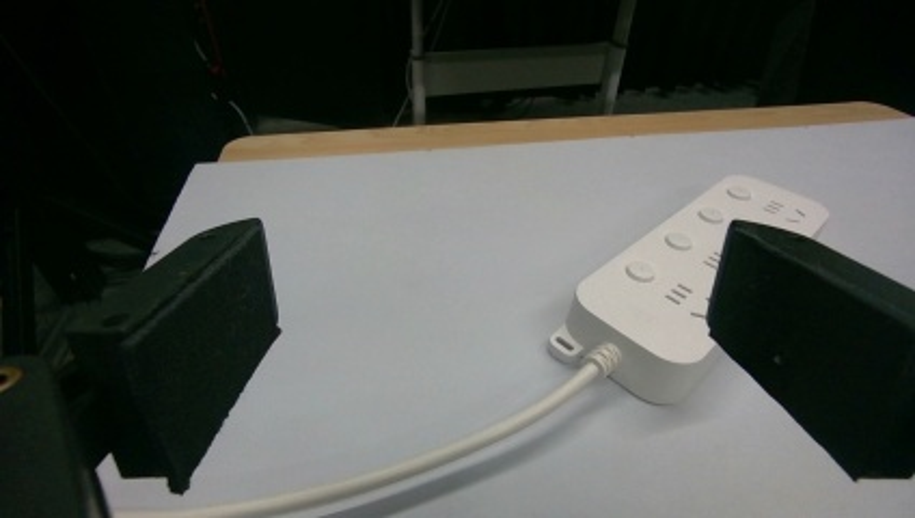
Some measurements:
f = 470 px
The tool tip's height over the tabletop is 0.125 metres.
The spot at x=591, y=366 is 0.020 metres above the tabletop.
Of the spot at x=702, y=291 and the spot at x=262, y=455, the spot at x=702, y=291 is higher.
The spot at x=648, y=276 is 0.032 metres above the tabletop.
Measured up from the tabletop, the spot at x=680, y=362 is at 0.030 metres.
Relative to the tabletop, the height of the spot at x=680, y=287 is 0.031 metres.
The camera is 0.195 metres above the tabletop.
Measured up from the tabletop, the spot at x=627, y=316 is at 0.031 metres.
